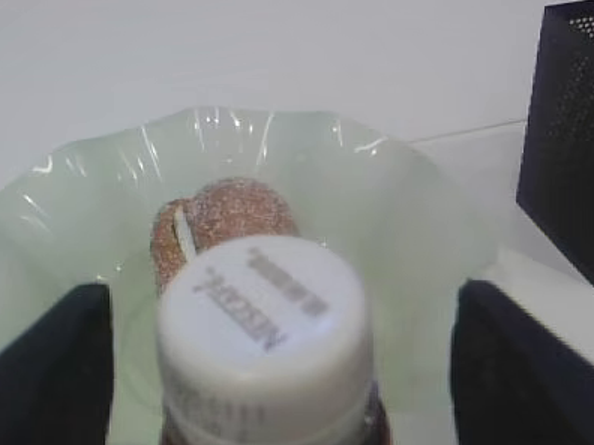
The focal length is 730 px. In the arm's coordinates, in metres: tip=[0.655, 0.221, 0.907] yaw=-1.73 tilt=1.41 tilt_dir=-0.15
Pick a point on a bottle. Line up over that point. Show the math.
Bottle: pixel (276, 435)
Where the gripper would land: (284, 334)
Error right in the picture ≈ -0.001 m
Error up in the picture ≈ -0.024 m
Picture right, in the arm's axes = (cos(yaw), sin(yaw)) = (cos(-1.73), sin(-1.73)) = (-0.159, -0.987)
Picture up, in the arm's axes = (-sin(yaw), cos(yaw)) = (0.987, -0.159)
Move = error right * picture right + error up * picture up = -0.001 * (-0.159, -0.987) + (-0.024) * (0.987, -0.159) = (-0.024, 0.005) m
New position = tip + move = (0.655, 0.221) + (-0.024, 0.005) = (0.631, 0.226) m
Distance to move = sqrt((-0.024)^2 + 0.005^2) = 0.025 m
Lined up to begin with (within 0.02 m)? 0.025 >= 0.02, so no
